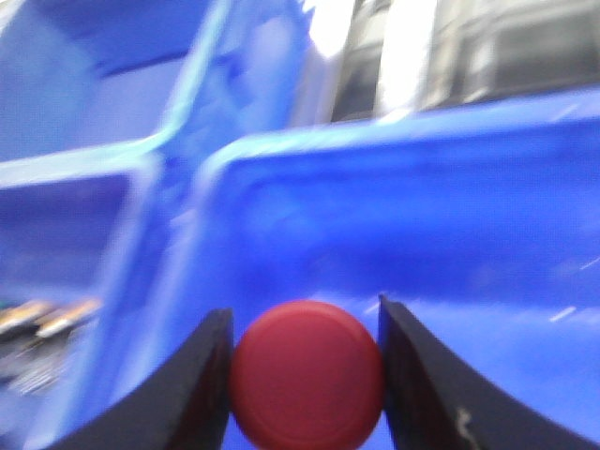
does the spot at x=247, y=17 exceed 10in in distance from the camera
Reply YES or NO.
=> YES
Farther one, the spot at x=565, y=221 or the spot at x=54, y=265?
=> the spot at x=54, y=265
What's nearer the camera in this picture, the spot at x=404, y=319 or the spot at x=261, y=234?
=> the spot at x=404, y=319
